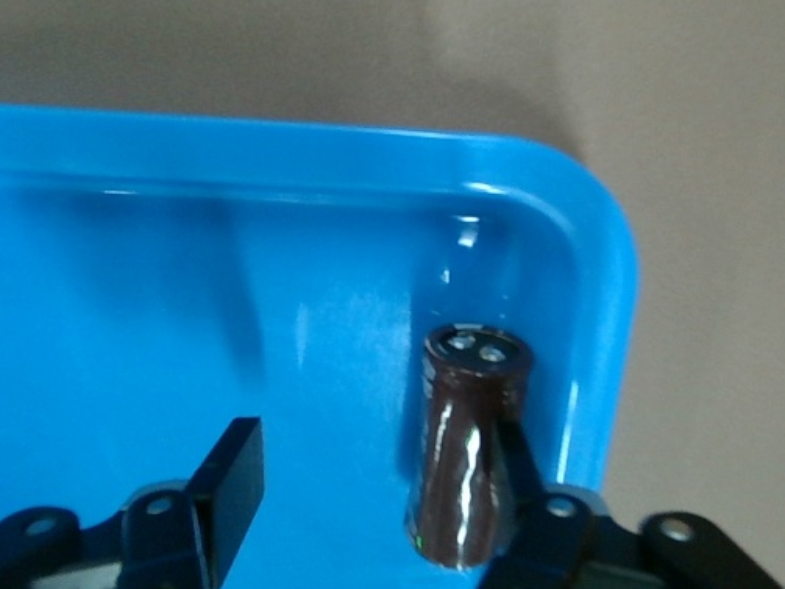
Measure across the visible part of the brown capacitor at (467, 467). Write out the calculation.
True size ≈ 6.7 cm
Endpoints: (458, 569), (480, 325)
Size in the image = √((480 − 458)² + (569 − 325)²) = 245 px
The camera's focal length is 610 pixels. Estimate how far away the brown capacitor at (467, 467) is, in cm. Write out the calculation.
Distance = focal length × true size / size in the image = 610 × 6.7 / 245 = 16.7 cm
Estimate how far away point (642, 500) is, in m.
0.198
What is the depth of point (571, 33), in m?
0.156
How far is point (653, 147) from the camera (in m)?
0.165
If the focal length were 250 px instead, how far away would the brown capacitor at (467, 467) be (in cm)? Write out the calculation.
Distance = focal length × true size / size in the image = 250 × 6.7 / 245 = 6.8 cm
